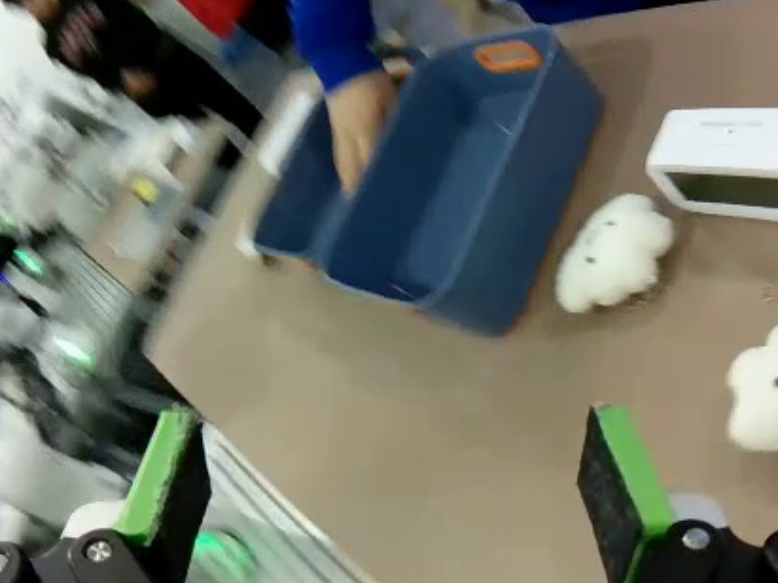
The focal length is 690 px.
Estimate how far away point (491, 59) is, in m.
0.669
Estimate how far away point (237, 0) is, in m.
2.650
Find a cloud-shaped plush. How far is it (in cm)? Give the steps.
Position in the image: (610, 262)
Edges: (581, 312), (653, 203)
Apparent size = √((653 - 581)² + (312 - 203)²) = 131 px
Real size ≈ 9.9 cm
Depth = focal length · real size / apparent size = 690 · 9.9 / 131 = 52.1 cm
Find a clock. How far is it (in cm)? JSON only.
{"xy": [750, 163], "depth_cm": 38.3}
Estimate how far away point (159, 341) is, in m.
1.164
